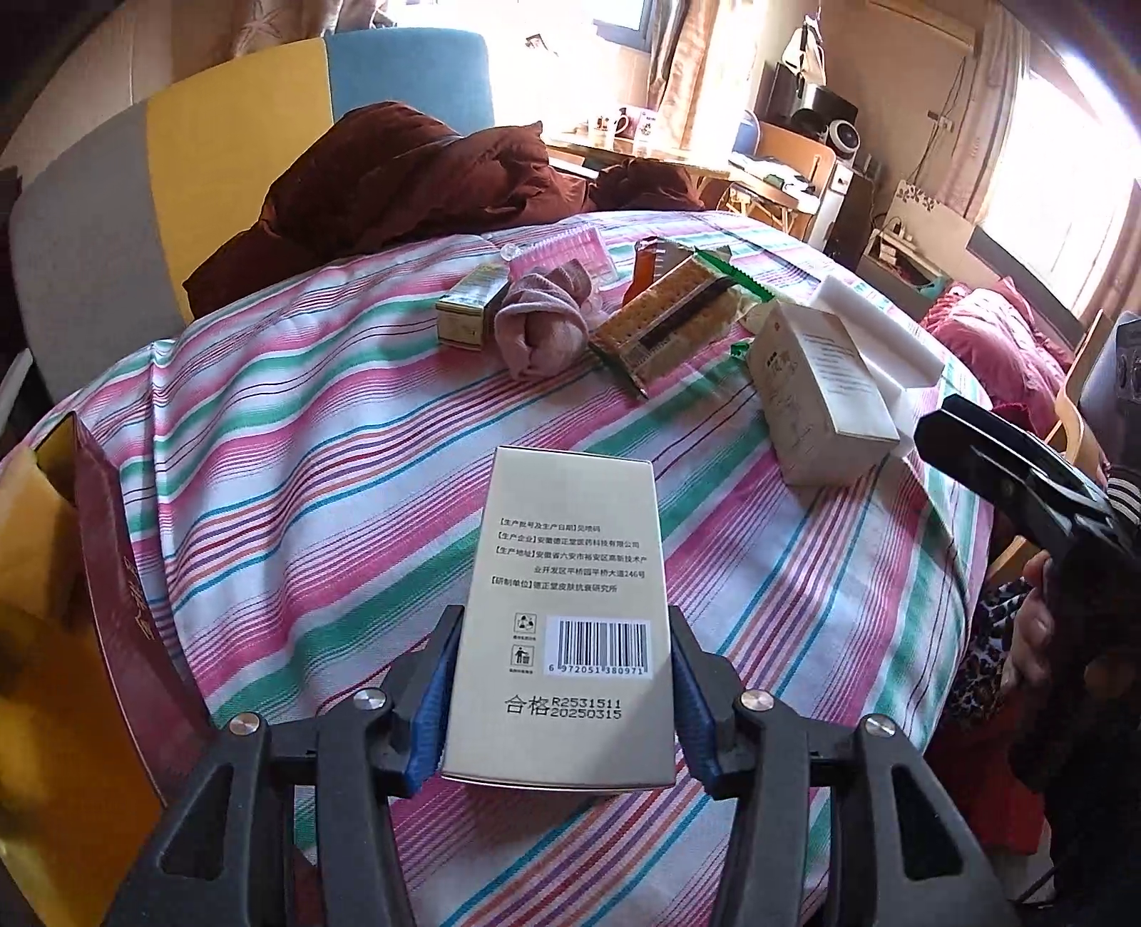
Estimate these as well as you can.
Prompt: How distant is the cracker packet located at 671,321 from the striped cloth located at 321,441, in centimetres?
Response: That's roughly 19.9cm.

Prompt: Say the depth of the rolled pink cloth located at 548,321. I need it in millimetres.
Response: The depth is 223mm.

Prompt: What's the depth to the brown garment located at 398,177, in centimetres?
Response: It's roughly 28.4cm from the lens.

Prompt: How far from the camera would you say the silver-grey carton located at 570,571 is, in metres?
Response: Around 0.103m.

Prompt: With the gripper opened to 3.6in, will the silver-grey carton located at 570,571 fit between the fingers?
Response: yes

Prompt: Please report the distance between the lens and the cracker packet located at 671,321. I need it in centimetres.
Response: Looks like 23.5cm.

